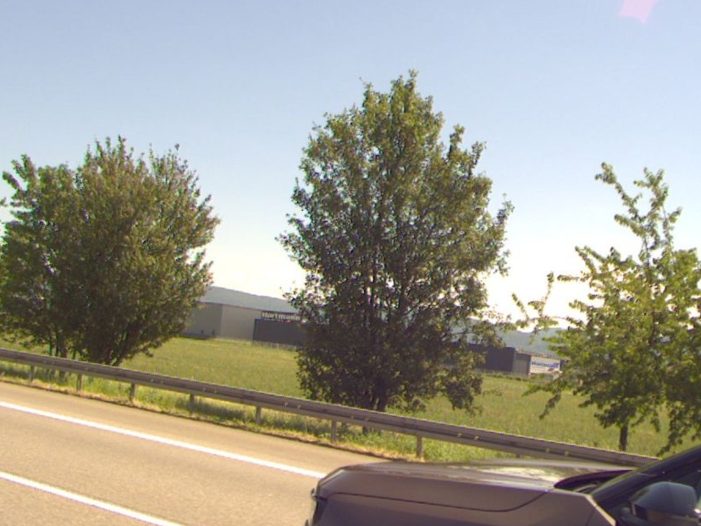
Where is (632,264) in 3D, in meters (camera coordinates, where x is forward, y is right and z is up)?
(17.31, 6.00, -0.01)

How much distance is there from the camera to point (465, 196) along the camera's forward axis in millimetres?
20366

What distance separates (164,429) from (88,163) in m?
15.9

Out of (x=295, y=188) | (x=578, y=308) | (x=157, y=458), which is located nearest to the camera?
(x=157, y=458)

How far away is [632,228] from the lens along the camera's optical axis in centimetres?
1710

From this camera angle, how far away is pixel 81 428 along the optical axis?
541 inches

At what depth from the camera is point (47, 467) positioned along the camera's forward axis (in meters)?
9.30

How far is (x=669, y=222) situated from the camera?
18522mm

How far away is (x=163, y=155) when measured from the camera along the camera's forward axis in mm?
28634

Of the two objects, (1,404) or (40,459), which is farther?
(1,404)

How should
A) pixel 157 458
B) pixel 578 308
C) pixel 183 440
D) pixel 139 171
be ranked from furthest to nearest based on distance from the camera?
pixel 139 171 > pixel 578 308 > pixel 183 440 > pixel 157 458

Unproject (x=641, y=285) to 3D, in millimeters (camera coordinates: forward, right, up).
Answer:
(16946, 6065, -409)

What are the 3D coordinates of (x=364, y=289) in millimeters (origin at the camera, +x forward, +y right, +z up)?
(20484, 375, -615)

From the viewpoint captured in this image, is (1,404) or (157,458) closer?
(157,458)

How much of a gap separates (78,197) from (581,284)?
16.8m

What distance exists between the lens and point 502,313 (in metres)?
20.0

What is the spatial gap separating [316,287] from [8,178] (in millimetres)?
12915

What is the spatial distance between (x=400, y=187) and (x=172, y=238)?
32.7 feet

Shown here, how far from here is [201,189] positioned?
28.1 metres

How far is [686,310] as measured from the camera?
17443 millimetres

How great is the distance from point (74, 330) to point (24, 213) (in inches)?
155

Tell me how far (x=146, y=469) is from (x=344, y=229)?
1129 cm

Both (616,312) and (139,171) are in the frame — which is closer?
(616,312)
